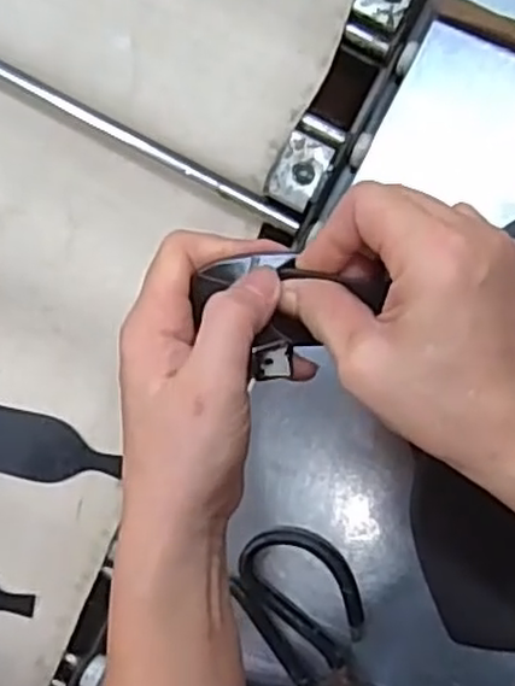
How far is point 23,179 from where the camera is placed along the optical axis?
570mm

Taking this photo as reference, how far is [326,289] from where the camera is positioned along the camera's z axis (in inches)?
12.56

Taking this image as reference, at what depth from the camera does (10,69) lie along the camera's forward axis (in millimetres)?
585

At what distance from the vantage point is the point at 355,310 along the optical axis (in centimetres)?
30.8

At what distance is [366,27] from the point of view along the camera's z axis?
53.4 cm

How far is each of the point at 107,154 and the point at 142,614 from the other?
0.358 m

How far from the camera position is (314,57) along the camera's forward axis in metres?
0.545

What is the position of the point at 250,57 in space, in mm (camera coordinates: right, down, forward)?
(-3, -192, 551)

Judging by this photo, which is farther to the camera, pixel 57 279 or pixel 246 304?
pixel 57 279

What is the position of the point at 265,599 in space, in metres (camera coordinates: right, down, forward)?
(0.007, 0.159, 0.505)

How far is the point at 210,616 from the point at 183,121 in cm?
32.5

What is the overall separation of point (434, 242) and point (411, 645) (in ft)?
1.034

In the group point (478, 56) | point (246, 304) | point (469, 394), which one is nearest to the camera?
point (469, 394)

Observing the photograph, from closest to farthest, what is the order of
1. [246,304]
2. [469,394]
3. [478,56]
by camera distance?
1. [469,394]
2. [246,304]
3. [478,56]

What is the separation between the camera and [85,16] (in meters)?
0.565

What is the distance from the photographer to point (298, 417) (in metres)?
0.505

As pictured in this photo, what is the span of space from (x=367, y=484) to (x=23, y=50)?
1.223ft

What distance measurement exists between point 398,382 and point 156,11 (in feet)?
1.258

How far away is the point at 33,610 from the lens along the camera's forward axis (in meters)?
0.564

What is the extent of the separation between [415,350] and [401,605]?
0.272 metres

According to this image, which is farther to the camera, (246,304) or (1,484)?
(1,484)

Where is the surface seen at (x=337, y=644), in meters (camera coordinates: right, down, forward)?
(0.050, 0.184, 0.496)

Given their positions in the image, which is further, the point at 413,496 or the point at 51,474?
the point at 51,474
